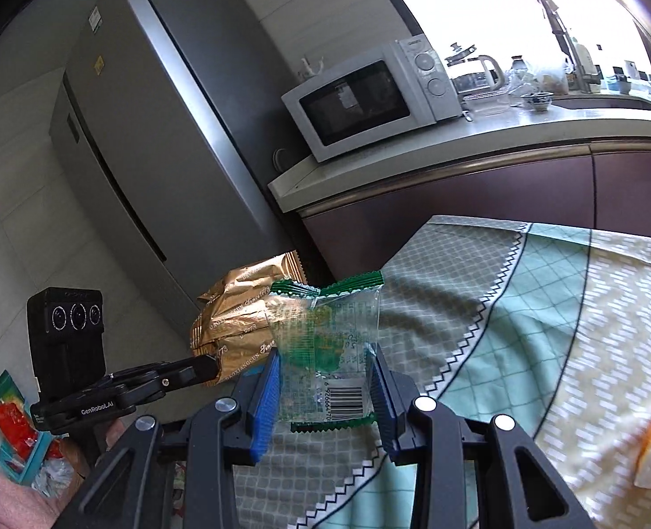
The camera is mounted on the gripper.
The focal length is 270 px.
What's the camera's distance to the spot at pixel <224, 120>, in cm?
~57.7 centimetres
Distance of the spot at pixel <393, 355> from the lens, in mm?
~234 millimetres
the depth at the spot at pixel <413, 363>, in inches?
~8.5 inches
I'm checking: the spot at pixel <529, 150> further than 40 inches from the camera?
Nope
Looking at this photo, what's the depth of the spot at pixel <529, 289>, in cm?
~21.0 centimetres
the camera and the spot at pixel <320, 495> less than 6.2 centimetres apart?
Nope
